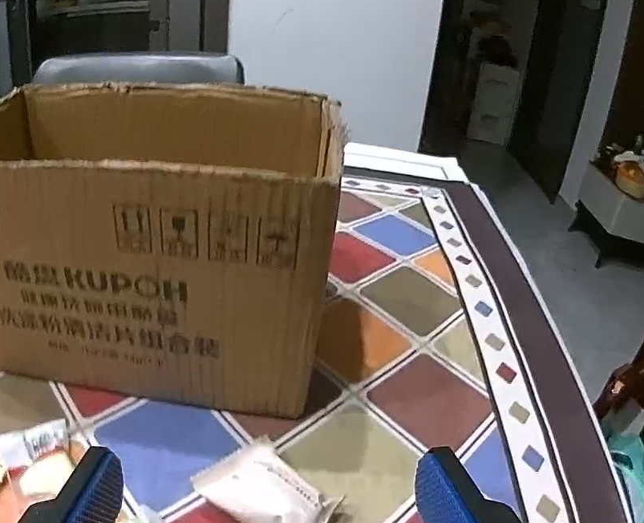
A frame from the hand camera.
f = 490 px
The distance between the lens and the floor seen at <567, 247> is 2209 mm.
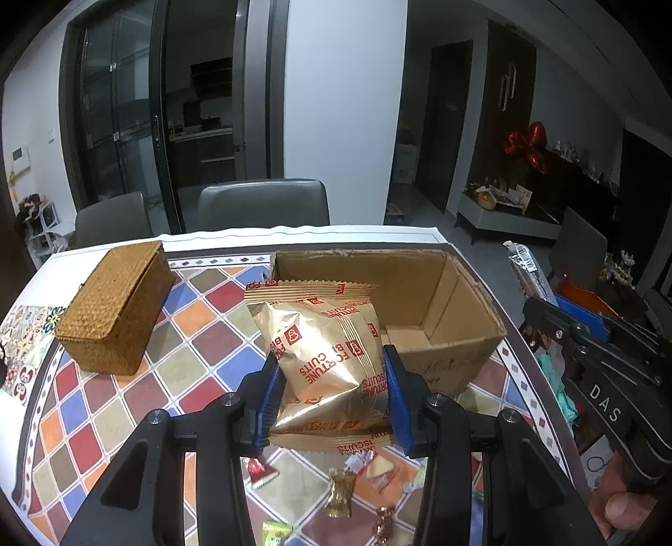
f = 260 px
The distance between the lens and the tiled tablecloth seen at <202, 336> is 375 mm.
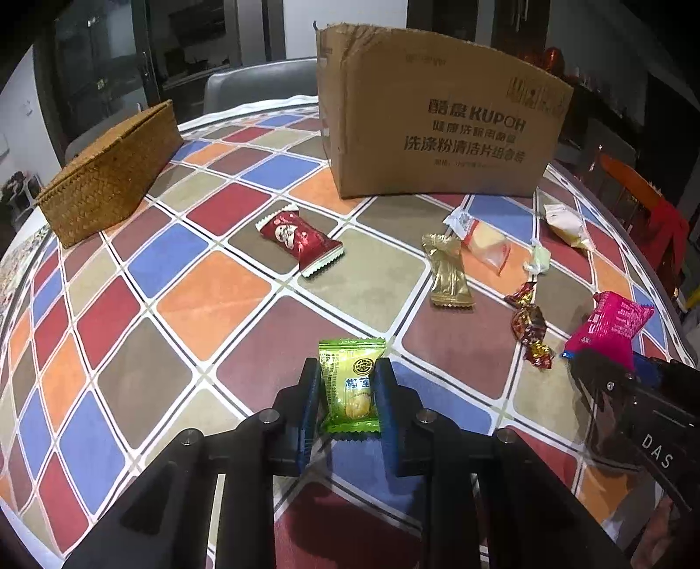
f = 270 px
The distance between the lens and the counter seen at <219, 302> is 162 mm.
